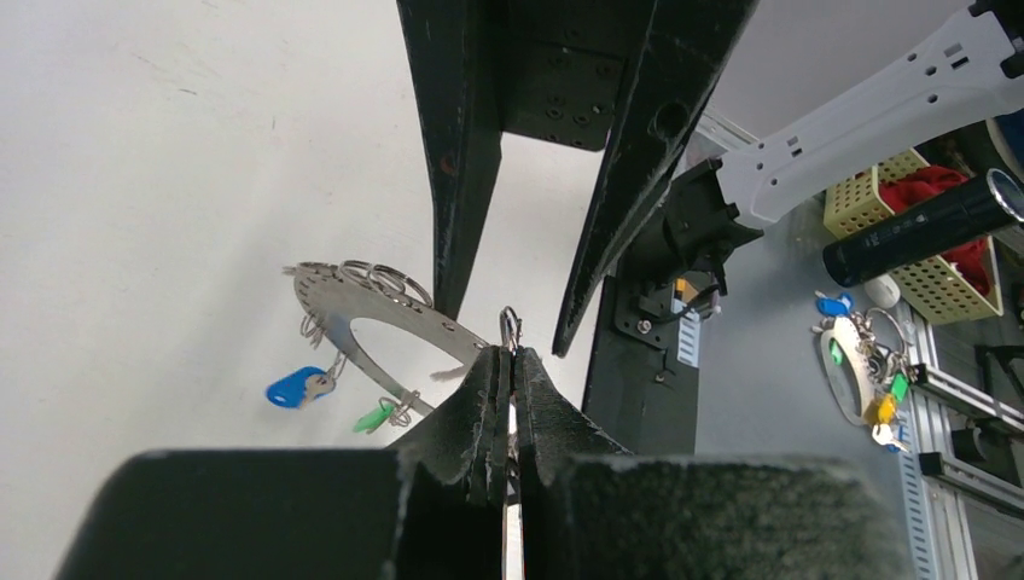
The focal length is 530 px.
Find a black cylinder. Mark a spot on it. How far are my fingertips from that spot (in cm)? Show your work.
Where the fingertips would meet: at (513, 359), depth: about 14.9 cm
Black cylinder: at (979, 206), depth: about 59.8 cm
Forward = object depth - fingertip depth = 59.8 - 14.9 = 44.9 cm
Right of the fingertips: about 53.4 cm
Down from the fingertips: about -12.0 cm
Total distance = sqrt(forward^2 + right^2 + down^2) = sqrt(44.9^2 + 53.4^2 + (-12.0)^2) = 70.8 cm
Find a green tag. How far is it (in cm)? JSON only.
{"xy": [374, 417], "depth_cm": 39.7}
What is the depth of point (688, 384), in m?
0.55
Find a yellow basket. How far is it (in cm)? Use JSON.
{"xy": [947, 301], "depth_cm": 77.6}
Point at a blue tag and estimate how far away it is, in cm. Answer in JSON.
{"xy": [286, 393], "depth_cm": 37.9}
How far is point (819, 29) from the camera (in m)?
0.63
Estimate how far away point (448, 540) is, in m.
0.05
